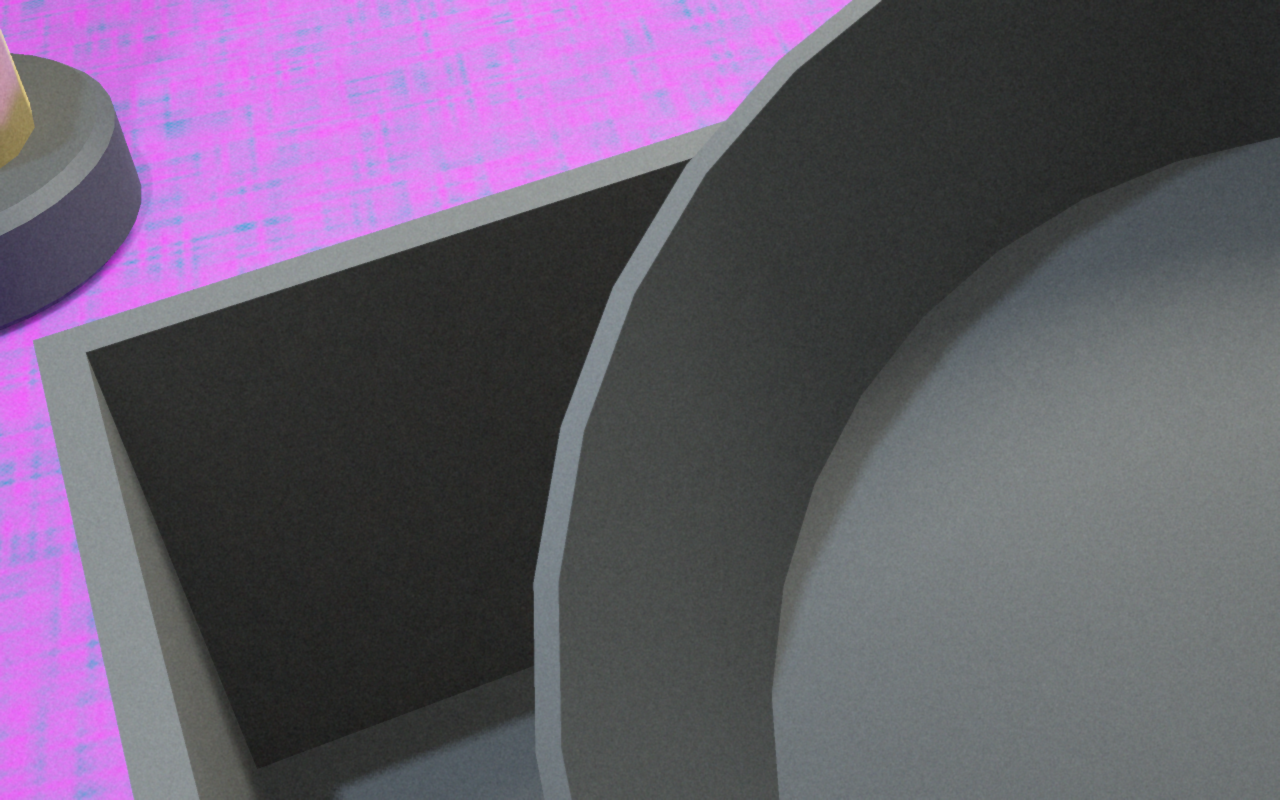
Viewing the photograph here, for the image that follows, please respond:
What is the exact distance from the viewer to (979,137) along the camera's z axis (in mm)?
274

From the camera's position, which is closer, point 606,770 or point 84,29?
point 606,770

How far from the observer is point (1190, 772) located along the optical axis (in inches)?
9.64

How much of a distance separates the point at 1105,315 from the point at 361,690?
18.6 cm

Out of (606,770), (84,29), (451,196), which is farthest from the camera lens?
(84,29)

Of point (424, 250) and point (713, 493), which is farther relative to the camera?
point (424, 250)

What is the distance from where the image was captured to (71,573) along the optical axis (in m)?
0.45

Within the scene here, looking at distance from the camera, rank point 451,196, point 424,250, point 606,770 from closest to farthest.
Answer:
1. point 606,770
2. point 424,250
3. point 451,196

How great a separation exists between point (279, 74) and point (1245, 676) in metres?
0.44

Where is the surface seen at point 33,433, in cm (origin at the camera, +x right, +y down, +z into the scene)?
(-16.0, 0.9, 48.8)

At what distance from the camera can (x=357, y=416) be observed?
34.6 cm

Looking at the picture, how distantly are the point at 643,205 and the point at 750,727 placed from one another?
4.83 inches

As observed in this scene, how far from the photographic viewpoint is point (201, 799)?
0.804 ft

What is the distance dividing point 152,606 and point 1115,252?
0.15 meters

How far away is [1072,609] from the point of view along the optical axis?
0.26 metres

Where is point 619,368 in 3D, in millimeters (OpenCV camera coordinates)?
(-3, -4, 237)

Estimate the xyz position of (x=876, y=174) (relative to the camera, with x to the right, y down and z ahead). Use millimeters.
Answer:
(34, -32, 267)

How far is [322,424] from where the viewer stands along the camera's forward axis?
0.34 metres

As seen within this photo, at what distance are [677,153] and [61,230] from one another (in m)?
0.24

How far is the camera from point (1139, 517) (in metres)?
0.26

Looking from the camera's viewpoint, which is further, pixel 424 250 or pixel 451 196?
pixel 451 196

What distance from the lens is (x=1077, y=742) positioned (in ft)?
0.81

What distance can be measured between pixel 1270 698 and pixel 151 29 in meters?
0.50
